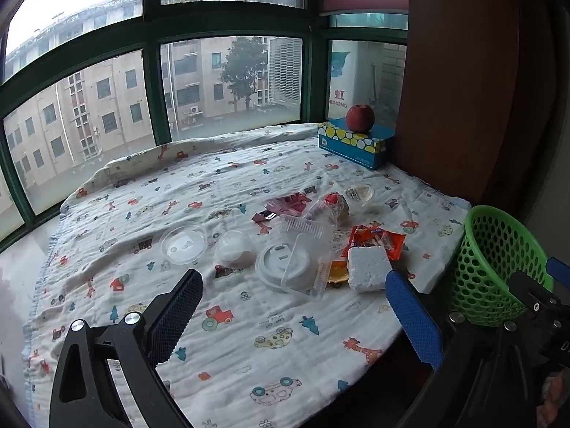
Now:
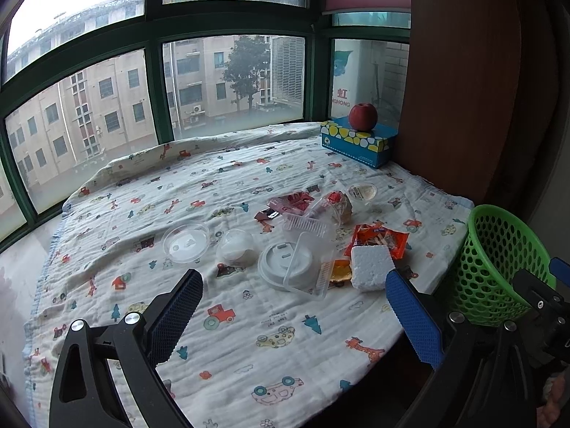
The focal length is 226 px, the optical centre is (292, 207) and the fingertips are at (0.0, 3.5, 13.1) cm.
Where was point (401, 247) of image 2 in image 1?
[398, 248]
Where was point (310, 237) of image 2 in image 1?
[307, 238]
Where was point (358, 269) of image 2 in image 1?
[355, 270]
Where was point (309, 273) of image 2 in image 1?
[307, 274]
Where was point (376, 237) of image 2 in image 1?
[373, 238]
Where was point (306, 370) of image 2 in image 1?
[304, 370]
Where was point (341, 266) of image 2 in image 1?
[339, 267]
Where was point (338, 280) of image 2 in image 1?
[335, 281]
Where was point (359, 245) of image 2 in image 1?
[356, 246]
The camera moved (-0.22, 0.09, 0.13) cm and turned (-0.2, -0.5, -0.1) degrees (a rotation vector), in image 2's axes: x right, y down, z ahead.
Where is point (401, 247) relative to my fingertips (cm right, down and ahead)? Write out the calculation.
In image 1: (398, 248)
Lens distortion: too large to triangulate
Depth by eye ≈ 31.5 cm
Right of the camera ≈ 16.9 cm
Down from the camera ≈ 6.1 cm
Offset = (right, down, depth) - fingertips = (16.9, 6.1, 31.5) - (0.0, 3.5, 13.1) = (16.9, 2.6, 18.4) cm
If I closed now, would that point be between the fingertips? no
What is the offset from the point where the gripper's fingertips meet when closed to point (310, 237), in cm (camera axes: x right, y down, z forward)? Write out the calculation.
In image 1: (307, 238)
Lens distortion: small
Without the rotation = (307, 238) rotated by (0.2, 0.5, 0.1) degrees = (309, 237)
Shift in x = 309 - 310 = -1 px, too small to triangulate
Depth by eye ≈ 34.3 cm
Right of the camera = (x - centre x) * depth / focal length = (310 - 292) * 34.3 / 226 = 2.7 cm
Down from the camera = (y - centre y) * depth / focal length = (237 - 207) * 34.3 / 226 = 4.6 cm
Offset = (right, down, depth) - fingertips = (2.7, 4.6, 34.3) - (0.0, 3.5, 13.1) = (2.7, 1.1, 21.2) cm
If I closed now, would that point be between the fingertips? no
